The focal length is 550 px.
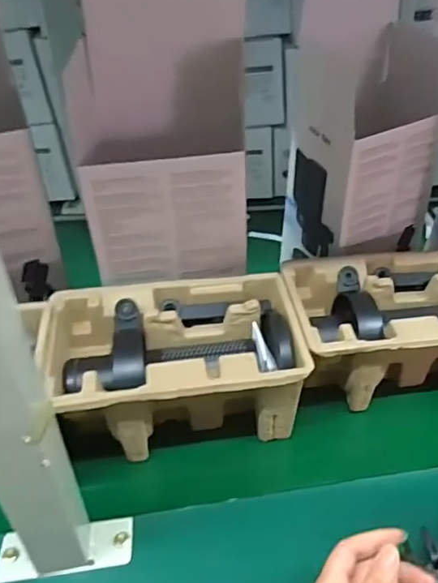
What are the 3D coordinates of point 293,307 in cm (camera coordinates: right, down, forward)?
(7.3, 1.6, 52.2)

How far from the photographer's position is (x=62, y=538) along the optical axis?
15.74 inches

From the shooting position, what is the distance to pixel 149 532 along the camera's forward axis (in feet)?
1.754

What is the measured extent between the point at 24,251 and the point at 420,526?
0.474 metres

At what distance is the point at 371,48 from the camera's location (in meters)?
0.634

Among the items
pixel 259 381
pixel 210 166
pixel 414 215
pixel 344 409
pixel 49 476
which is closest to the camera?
pixel 49 476

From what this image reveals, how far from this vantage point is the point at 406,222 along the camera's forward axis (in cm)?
66.3

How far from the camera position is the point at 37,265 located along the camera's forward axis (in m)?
0.629

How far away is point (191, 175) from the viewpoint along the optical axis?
0.525 m

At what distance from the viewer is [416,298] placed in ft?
1.921

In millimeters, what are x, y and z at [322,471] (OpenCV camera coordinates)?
(111, 192, 565)

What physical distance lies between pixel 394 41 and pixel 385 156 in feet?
0.574

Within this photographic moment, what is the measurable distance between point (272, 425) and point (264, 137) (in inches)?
18.84

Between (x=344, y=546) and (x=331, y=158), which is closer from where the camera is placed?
(x=344, y=546)

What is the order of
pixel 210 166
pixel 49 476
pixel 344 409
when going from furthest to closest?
1. pixel 344 409
2. pixel 210 166
3. pixel 49 476

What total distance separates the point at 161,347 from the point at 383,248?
311mm

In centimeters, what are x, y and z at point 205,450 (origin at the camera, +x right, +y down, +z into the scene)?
(-1.2, 16.3, 55.8)

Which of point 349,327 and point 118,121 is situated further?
point 118,121

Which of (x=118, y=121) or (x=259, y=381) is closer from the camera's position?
(x=259, y=381)

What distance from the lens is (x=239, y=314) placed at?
0.540 meters

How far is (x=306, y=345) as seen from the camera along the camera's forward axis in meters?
0.487

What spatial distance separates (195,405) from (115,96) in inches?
12.47

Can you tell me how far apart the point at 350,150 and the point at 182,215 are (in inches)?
7.13
